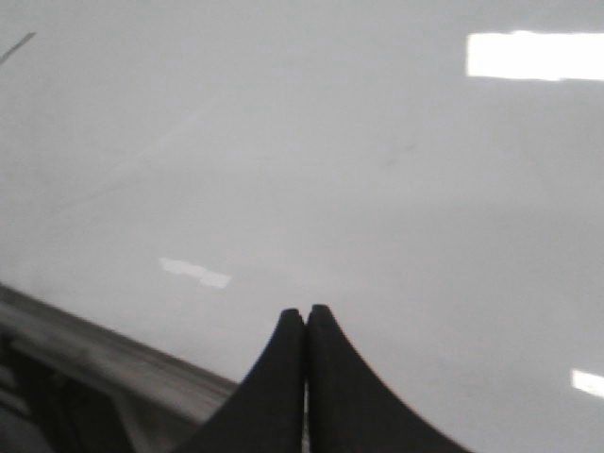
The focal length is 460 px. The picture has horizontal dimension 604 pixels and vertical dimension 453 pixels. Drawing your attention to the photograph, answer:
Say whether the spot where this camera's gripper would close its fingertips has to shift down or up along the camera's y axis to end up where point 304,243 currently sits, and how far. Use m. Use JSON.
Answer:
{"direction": "up", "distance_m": 0.021}

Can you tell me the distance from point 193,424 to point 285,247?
87 mm

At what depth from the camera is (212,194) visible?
21.5 cm

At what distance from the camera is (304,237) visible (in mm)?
190

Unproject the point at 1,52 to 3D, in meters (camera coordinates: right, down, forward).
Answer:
(-0.199, -0.107, 0.304)

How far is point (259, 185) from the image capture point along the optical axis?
20.6 centimetres

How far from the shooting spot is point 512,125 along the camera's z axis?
0.16m

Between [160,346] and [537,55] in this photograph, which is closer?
[537,55]

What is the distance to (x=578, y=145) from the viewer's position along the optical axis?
0.15 meters

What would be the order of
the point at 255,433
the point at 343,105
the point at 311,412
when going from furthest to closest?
the point at 343,105 > the point at 311,412 > the point at 255,433

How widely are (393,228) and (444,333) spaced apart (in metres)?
0.04

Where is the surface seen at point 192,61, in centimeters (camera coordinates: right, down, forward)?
(-5.8, -7.8, 23.5)

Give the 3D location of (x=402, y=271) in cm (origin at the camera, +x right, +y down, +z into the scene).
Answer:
(3.5, 2.0, 16.8)

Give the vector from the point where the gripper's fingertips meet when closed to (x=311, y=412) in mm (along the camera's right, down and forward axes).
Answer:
(1, 8, -22)

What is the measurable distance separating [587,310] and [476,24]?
110 millimetres

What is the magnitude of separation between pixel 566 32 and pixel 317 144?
99 millimetres

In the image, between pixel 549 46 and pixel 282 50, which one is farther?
pixel 282 50

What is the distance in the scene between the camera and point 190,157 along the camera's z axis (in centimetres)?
22.4

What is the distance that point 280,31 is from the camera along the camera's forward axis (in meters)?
0.22

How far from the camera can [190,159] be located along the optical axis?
8.82 inches

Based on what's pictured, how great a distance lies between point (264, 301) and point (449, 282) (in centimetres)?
7.6

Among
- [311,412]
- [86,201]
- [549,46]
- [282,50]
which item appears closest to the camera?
[311,412]

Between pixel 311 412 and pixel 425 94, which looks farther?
pixel 425 94

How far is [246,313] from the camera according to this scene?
19.6 cm

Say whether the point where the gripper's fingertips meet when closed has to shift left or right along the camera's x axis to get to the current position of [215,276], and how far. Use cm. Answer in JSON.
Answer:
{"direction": "left", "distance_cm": 4.1}

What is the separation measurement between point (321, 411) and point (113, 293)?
0.592ft

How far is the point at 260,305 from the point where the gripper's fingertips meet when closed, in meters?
0.08
